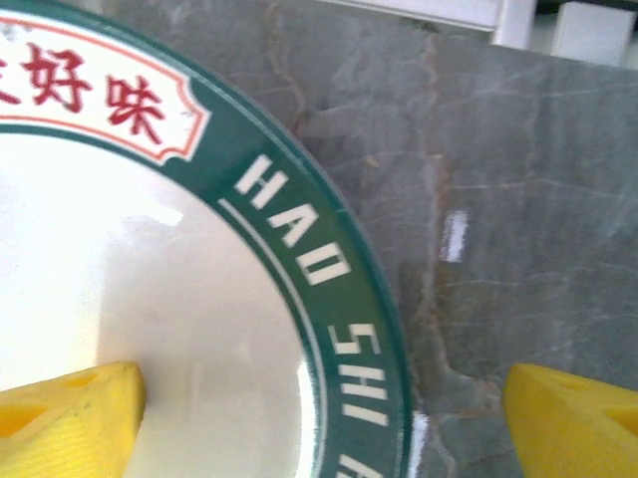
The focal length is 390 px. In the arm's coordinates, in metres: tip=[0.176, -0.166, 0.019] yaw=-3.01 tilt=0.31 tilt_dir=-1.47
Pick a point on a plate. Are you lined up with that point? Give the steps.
Plate: at (177, 241)
Where the gripper would land: (324, 376)
Error right in the picture ≈ -0.034 m
Error up in the picture ≈ 0.035 m
Picture right, in the arm's axes = (cos(yaw), sin(yaw)) = (cos(-3.01), sin(-3.01)) = (-0.991, -0.131)
Picture up, in the arm's axes = (-sin(yaw), cos(yaw)) = (0.131, -0.991)
Move = error right * picture right + error up * picture up = -0.034 * (-0.991, -0.131) + 0.035 * (0.131, -0.991) = (0.038, -0.030) m
New position = tip + move = (0.176, -0.166) + (0.038, -0.030) = (0.214, -0.196) m
Length of the move = sqrt(0.038^2 + (-0.030)^2) = 0.048 m
Lined up (within 0.02 m)? 0.048 >= 0.02, so no
